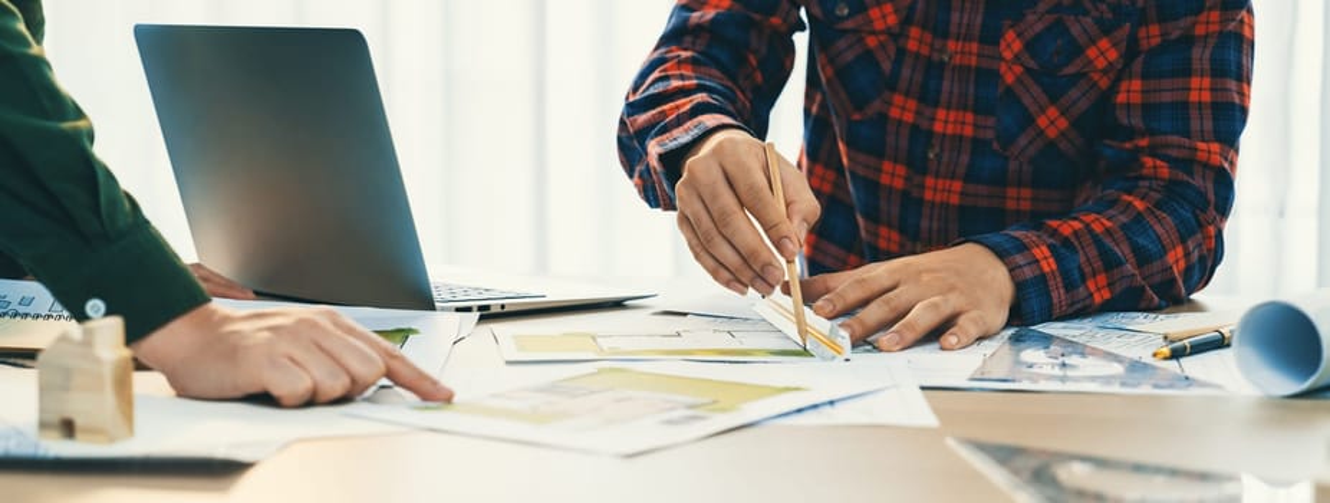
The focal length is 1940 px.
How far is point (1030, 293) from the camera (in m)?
1.458
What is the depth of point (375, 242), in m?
1.420
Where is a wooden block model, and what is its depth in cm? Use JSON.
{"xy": [86, 384], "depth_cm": 98.6}
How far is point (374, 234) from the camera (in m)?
1.415
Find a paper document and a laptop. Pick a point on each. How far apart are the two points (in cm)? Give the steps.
Paper document: at (625, 405), depth ≈ 110.1 cm
Laptop: at (306, 176), depth ≈ 144.4 cm
Offset in the image plane ≈ 28.3 cm
Depth offset = 144.4 - 110.1 = 34.3 cm
Straight-line distance = √(offset in the image plane² + depth offset²) = √(28.3² + 34.3²) = 44.5 cm
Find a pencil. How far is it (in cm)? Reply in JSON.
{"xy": [789, 262], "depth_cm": 135.0}
